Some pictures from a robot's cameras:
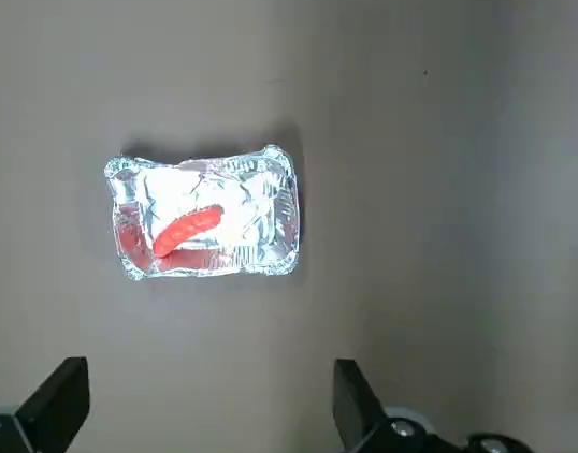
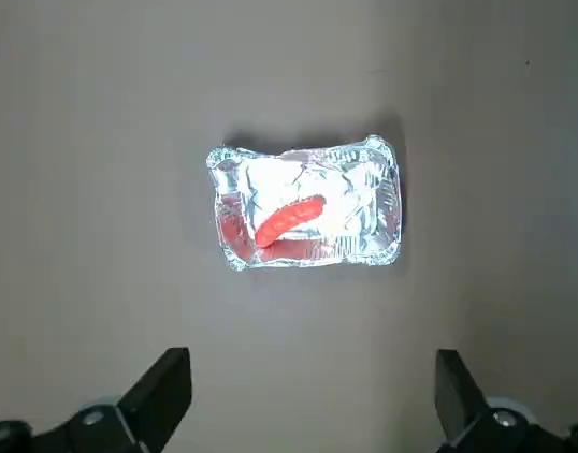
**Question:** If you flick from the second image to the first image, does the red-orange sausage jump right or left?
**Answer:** left

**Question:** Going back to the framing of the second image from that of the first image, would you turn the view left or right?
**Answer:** left

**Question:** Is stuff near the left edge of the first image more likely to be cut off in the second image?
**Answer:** no

